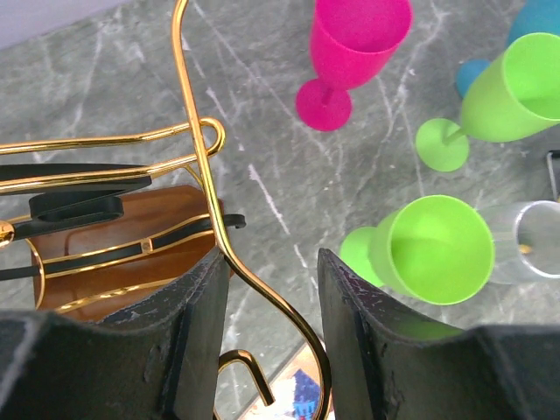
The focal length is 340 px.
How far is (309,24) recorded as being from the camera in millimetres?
465

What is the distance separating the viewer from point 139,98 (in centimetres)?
42.7

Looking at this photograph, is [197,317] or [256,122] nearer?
[197,317]

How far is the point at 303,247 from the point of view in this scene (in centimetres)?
41.3

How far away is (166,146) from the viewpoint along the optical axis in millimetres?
419

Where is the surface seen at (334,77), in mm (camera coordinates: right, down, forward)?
(54, -130, 329)

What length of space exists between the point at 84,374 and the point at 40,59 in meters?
0.512

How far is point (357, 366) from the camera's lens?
0.260ft

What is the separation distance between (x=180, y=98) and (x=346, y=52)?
23.3 centimetres

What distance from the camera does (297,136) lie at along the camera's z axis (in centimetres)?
43.7

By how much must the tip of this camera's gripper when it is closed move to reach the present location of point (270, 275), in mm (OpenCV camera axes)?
(-11, 55, 255)

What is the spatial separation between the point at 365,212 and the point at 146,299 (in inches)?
14.45

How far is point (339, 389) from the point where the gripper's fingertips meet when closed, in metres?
0.060

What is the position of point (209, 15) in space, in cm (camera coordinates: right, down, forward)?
(-9.3, -26.4, 45.4)

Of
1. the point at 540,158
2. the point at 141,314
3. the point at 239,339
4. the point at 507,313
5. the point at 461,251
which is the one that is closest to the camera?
the point at 141,314

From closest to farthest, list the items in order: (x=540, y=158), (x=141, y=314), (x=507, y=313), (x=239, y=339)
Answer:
(x=141, y=314) → (x=239, y=339) → (x=507, y=313) → (x=540, y=158)

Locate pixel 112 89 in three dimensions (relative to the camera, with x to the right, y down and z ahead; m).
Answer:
(-0.209, -0.154, 0.425)

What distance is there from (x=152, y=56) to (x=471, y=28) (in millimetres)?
447

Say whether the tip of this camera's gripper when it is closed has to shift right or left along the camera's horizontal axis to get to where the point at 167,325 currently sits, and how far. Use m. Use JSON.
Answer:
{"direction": "left", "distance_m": 0.024}

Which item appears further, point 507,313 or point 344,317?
point 507,313

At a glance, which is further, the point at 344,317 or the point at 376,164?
the point at 376,164

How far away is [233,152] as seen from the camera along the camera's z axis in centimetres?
42.6

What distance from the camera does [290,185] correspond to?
425 mm

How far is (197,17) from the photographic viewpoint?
452 millimetres

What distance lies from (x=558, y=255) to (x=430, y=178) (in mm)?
197

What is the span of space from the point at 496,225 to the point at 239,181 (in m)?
0.272

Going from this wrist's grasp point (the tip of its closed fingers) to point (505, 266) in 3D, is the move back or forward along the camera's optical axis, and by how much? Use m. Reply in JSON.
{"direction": "forward", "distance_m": 0.117}
